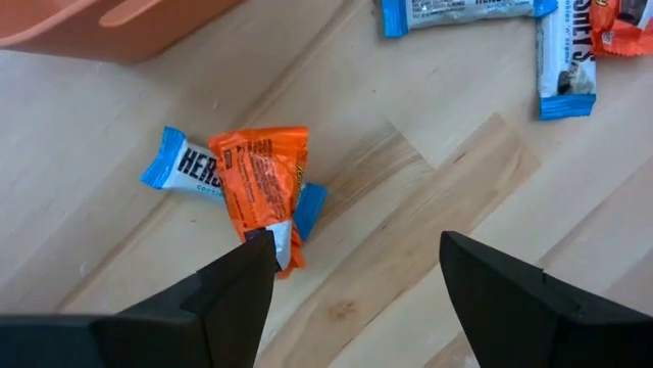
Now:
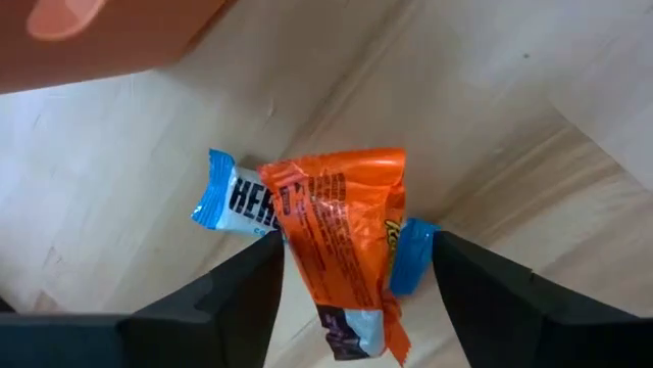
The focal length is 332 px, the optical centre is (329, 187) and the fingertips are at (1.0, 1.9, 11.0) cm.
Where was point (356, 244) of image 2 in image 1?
[278, 178]
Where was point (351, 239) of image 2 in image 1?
[275, 175]
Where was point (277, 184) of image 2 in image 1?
[222, 148]
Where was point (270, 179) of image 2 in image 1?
[218, 145]
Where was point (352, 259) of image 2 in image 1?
[274, 188]
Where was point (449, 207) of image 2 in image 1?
[331, 177]
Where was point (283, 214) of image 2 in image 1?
[225, 168]
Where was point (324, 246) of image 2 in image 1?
[256, 184]
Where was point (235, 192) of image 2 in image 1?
[184, 158]
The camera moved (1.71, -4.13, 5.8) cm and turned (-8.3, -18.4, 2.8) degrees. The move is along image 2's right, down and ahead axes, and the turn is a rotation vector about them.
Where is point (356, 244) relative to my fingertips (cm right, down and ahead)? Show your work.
Match in image 1: (278, 178)
Lens distortion: small
Without the rotation = (278, 178) rotated by (8.3, 18.4, -2.8) degrees = (384, 129)
Parallax in y = 129 - 244 = -115 px
Pixels from centre = 129 - 187 = -58 px
Depth = (focal length * move down - pixels from centre * move ahead) / parallax = (332 * (-4.13) - (-58) * 5.8) / (-115) = (-1371.16 - (-336.4)) / (-115) = -1034.76 / (-115) = 9.0 cm
Right of the camera = (x - centre x) * depth / focal length = (356 - 329) * 9.0 / 332 = 0.7 cm
Down from the camera = (y - centre y) * depth / focal length = (244 - 187) * 9.0 / 332 = 1.5 cm
Offset = (right, down, depth) - fingertips = (0.7, 1.5, 9.0) - (1.0, 1.9, 11.0) = (-0.3, -0.4, -2.0) cm
Would the fingertips close on that exact spot? maybe
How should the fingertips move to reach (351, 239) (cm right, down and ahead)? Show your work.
Match in image 1: (275, 175)
Lens distortion: small
Without the rotation = (275, 175) rotated by (8.3, 18.4, -2.8) degrees = (381, 126)
Parallax in y = 126 - 239 = -113 px
Pixels from centre = 126 - 187 = -61 px
Depth = (focal length * move down - pixels from centre * move ahead) / parallax = (332 * (-4.13) - (-61) * 5.8) / (-113) = (-1371.16 - (-353.8)) / (-113) = -1017.36 / (-113) = 9.0 cm
Right of the camera = (x - centre x) * depth / focal length = (351 - 329) * 9.0 / 332 = 0.6 cm
Down from the camera = (y - centre y) * depth / focal length = (239 - 187) * 9.0 / 332 = 1.4 cm
Offset = (right, down, depth) - fingertips = (0.6, 1.4, 9.0) - (1.0, 1.9, 11.0) = (-0.4, -0.5, -2.0) cm
Would the fingertips close on that exact spot? maybe
